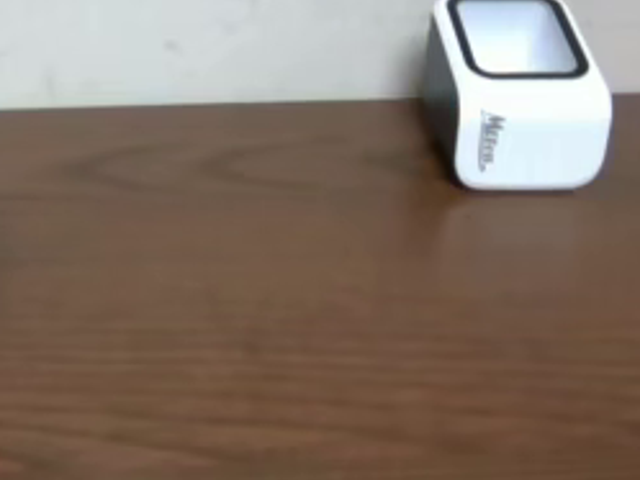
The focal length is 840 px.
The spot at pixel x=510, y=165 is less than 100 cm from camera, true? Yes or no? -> yes
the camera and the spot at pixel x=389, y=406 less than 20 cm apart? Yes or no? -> no
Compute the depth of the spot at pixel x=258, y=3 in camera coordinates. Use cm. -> 57.2 cm
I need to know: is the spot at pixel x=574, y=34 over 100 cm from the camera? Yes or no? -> no
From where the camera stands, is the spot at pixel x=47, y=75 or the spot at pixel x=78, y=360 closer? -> the spot at pixel x=78, y=360
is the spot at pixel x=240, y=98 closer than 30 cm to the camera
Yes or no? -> no
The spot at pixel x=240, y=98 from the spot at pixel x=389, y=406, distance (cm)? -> 31.6 cm
